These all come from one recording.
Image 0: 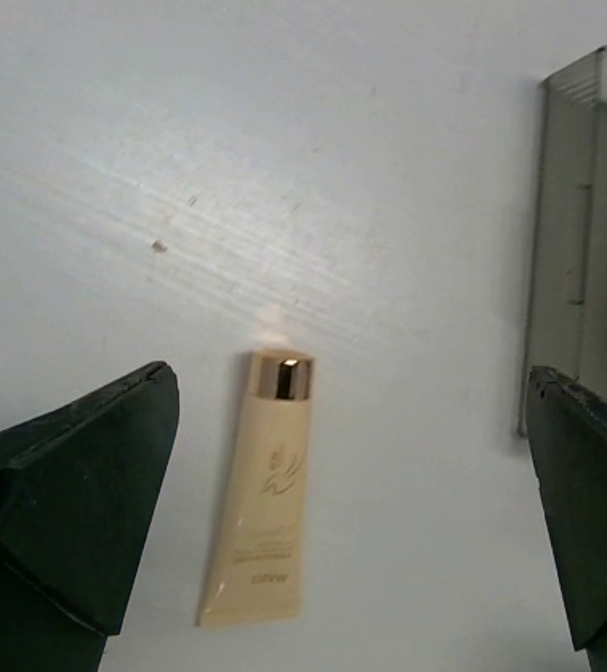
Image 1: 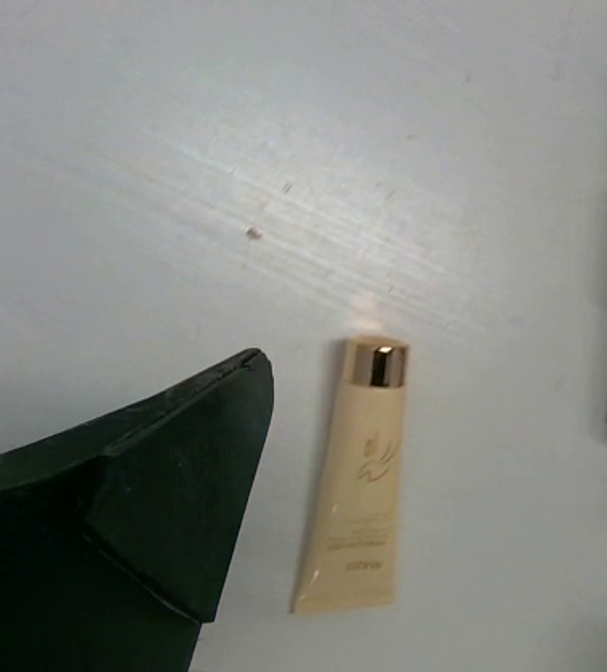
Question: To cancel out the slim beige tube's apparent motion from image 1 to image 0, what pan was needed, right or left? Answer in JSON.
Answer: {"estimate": "left"}

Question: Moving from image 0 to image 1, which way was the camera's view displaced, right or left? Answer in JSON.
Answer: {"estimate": "left"}

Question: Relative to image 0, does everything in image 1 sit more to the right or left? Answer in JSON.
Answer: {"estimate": "right"}

